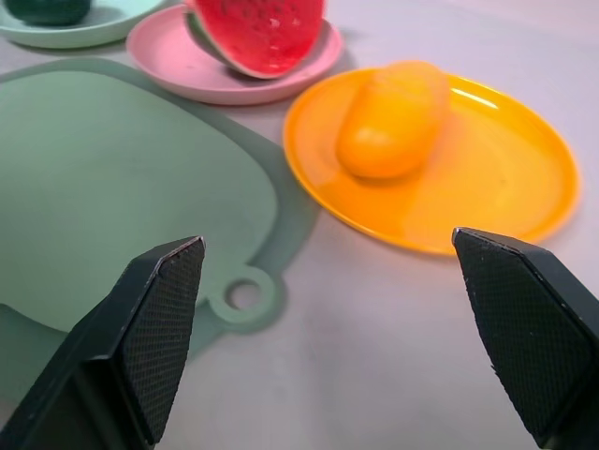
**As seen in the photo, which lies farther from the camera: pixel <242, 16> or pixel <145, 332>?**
It's pixel <242, 16>.

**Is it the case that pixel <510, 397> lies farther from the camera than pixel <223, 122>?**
No

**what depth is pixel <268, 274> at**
Pixel <268, 274> sits about 20.2 cm away.

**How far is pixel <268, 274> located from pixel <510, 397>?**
roughly 13.9 cm

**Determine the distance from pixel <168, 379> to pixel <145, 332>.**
Roughly 1.5 cm.

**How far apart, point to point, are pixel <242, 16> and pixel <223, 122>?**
Estimated: 8.1 cm.

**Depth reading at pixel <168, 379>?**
Maybe 7.3 cm.

